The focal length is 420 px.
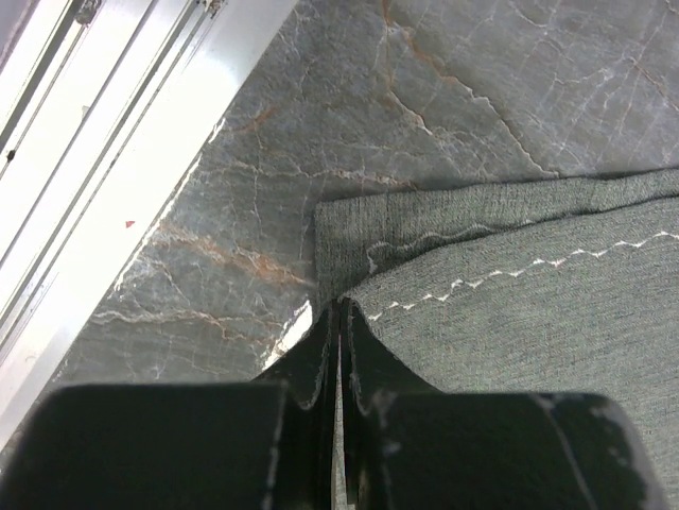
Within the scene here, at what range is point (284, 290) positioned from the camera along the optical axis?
17.7 centimetres

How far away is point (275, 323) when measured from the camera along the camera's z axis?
18.2 cm

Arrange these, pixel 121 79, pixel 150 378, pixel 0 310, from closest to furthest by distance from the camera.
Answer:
1. pixel 121 79
2. pixel 0 310
3. pixel 150 378

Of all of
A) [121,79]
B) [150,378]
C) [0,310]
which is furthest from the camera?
[150,378]

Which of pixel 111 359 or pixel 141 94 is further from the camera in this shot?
pixel 111 359

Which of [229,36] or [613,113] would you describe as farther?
[613,113]

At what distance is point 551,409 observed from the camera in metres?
0.033

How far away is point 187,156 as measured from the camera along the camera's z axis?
0.149 meters

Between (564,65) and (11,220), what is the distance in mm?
217

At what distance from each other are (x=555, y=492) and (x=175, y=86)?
0.152 metres

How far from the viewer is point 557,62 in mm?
163

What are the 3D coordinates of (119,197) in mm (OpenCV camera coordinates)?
(-82, -22, 150)

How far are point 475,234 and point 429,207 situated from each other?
2.8 cm

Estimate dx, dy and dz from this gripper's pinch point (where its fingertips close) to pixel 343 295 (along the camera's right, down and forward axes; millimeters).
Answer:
(1, -2, 29)

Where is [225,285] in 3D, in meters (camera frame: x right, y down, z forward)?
(-0.049, 0.012, 0.171)

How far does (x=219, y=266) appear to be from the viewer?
0.167 meters

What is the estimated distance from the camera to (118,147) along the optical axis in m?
0.144

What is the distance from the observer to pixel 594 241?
19.6 centimetres

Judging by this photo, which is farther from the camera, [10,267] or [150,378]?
[150,378]

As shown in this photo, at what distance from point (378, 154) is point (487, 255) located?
0.068 m

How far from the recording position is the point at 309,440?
0.050 meters

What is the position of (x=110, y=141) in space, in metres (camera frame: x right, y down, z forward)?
(-0.081, -0.040, 0.143)

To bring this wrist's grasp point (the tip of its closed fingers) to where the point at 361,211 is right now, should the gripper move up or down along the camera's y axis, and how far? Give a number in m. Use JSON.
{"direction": "up", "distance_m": 0.037}

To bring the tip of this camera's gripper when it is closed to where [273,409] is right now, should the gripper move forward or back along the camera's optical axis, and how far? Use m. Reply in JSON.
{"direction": "back", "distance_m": 0.114}

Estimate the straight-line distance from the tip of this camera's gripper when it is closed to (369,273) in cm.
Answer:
3.3

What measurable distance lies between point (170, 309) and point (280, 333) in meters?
0.047

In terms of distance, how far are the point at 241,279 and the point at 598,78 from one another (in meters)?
0.169
